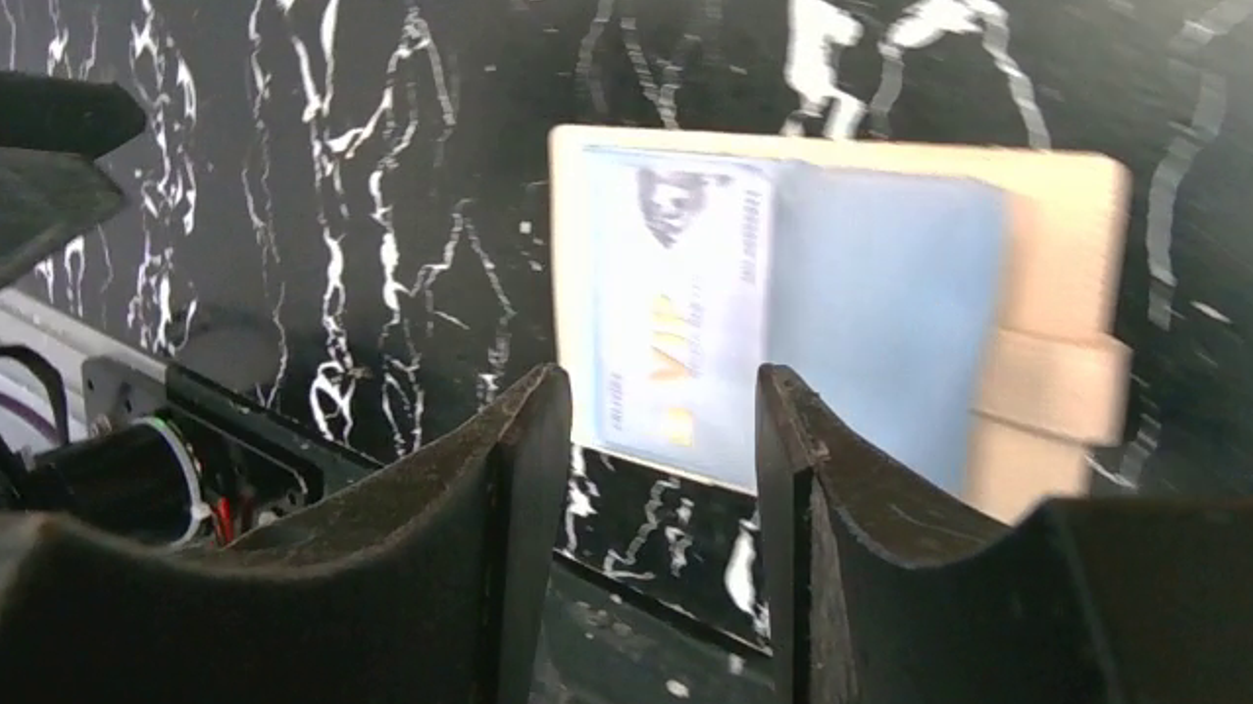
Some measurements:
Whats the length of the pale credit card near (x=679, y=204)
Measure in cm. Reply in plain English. The estimate for the length of the pale credit card near (x=679, y=204) is 9.1 centimetres.
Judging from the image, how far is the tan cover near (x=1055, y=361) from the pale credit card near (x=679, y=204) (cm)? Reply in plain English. The distance from the tan cover near (x=1055, y=361) to the pale credit card near (x=679, y=204) is 10.5 centimetres.
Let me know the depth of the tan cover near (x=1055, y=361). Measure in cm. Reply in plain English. The image puts the tan cover near (x=1055, y=361) at a depth of 19.1 centimetres.
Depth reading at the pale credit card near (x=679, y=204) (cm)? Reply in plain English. Looking through the camera, the pale credit card near (x=679, y=204) is about 23.6 centimetres away.
